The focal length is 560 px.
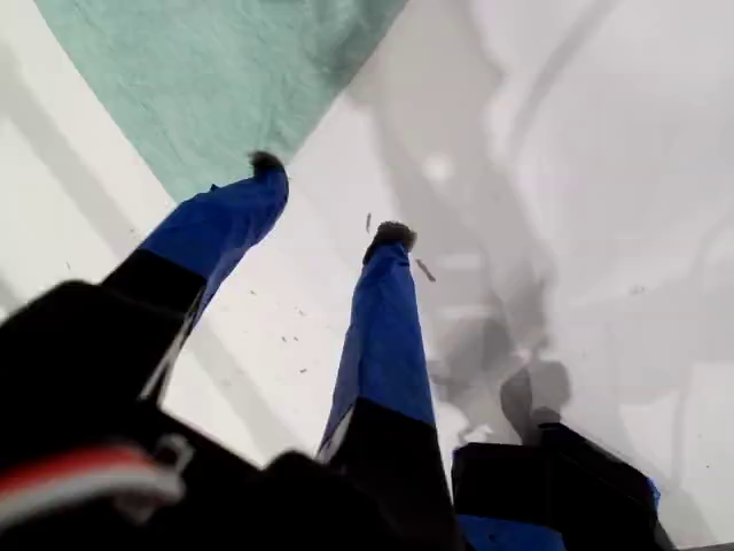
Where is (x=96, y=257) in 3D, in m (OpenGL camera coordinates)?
(-0.181, 0.012, -0.385)

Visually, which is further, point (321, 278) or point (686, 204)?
point (321, 278)

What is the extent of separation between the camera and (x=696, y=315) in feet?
0.88

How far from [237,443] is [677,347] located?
0.31m

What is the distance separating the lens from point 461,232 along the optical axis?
0.939 feet

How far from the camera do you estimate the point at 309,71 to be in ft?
0.89

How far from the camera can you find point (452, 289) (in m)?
0.30

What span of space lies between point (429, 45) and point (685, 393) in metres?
0.21

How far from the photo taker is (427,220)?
0.29 metres

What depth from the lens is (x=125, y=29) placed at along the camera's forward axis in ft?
0.96

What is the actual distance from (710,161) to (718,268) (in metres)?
0.05

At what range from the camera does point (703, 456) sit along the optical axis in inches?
11.79

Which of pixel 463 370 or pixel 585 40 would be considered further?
pixel 463 370

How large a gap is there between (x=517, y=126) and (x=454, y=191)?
4.2 cm

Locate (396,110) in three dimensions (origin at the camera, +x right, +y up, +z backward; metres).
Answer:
(0.015, 0.078, -0.267)

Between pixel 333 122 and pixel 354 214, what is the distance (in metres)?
0.05

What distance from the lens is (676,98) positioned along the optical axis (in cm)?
22.7

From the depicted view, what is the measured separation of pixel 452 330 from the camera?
0.32 m

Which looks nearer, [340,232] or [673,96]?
[673,96]

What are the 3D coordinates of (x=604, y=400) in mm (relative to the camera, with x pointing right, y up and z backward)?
(130, -67, -305)

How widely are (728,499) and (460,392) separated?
0.15 metres
